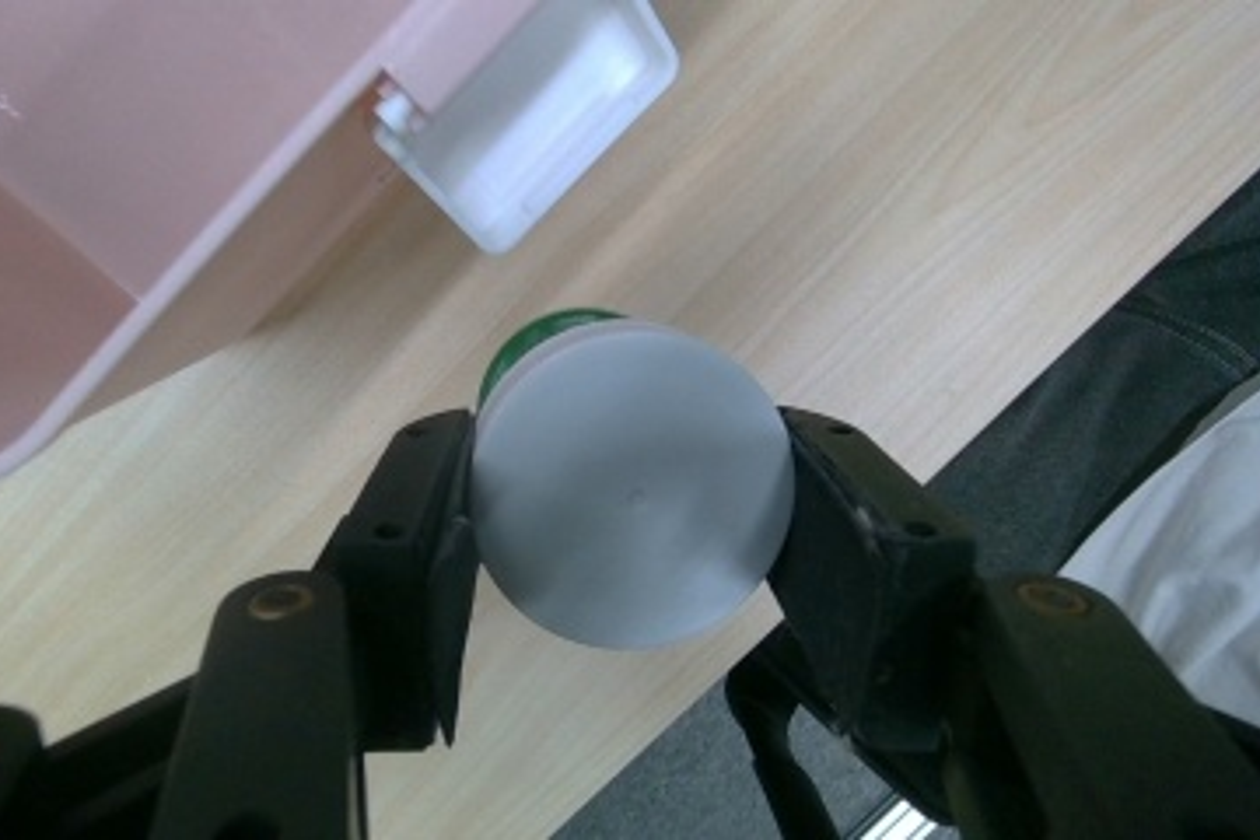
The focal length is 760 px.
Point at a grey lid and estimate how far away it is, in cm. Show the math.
Pixel: (631, 502)
Opposite edges: (631, 320), (631, 649)
Apparent size = 649 - 320 = 329 px
True size ≈ 3.7 cm
Distance from the camera = focal length * true size / apparent size = 760 * 3.7 / 329 = 8.5 cm
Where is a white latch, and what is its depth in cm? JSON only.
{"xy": [537, 113], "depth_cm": 12.5}
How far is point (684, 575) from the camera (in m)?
0.084
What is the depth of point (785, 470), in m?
0.085
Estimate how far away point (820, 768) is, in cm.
102.2
